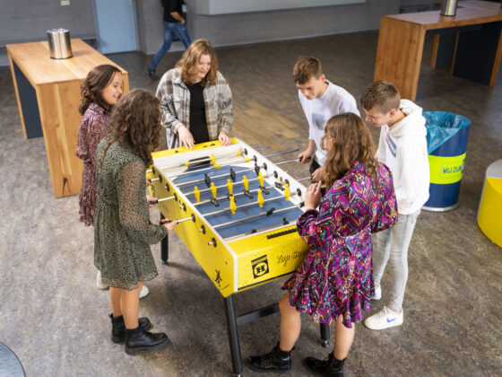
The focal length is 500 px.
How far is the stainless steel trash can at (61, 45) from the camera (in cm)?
503.5
